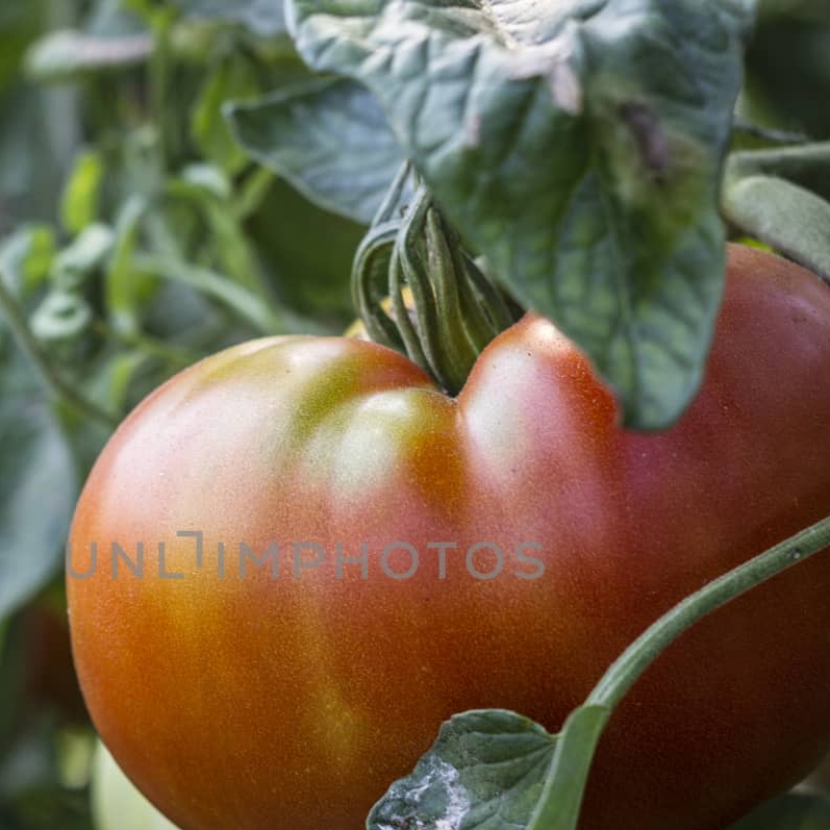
- the tomato calyx located at (426, 288) depth estimate: 0.26 meters
- est. distance the hairy stem located at (786, 557) to the tomato calyx located at (426, 288): 0.05 meters
- viewer distance to the hairy stem located at (786, 557): 0.23 meters
